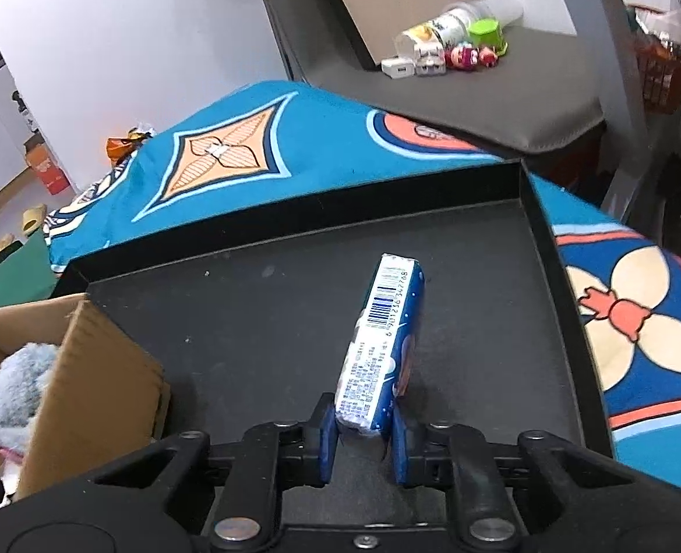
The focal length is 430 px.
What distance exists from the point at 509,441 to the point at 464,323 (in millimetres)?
74

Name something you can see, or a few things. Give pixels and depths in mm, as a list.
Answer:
- black tray (249, 299): 302 mm
- blue patterned blanket (674, 334): 195 mm
- blue tissue pack (383, 341): 137 mm
- box (80, 376): 183 mm

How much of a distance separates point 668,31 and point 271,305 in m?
0.626

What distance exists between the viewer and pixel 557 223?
0.270 m

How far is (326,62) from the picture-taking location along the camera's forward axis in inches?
25.76

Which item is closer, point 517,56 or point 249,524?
point 249,524

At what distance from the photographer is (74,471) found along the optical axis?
0.160 m

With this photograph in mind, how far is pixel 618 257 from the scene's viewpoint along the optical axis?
238mm

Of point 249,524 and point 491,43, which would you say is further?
point 491,43

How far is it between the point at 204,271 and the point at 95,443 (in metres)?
0.179

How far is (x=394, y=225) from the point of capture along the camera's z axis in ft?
1.001

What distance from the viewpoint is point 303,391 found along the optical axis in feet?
0.794

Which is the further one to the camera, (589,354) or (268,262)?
(268,262)

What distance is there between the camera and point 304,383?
24.5 cm

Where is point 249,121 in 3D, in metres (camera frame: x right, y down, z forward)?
(-0.115, -0.194, 0.512)

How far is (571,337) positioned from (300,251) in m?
0.194

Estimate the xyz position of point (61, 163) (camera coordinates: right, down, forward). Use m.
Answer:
(-0.966, -0.398, 1.243)

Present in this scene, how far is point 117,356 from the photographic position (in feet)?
0.690
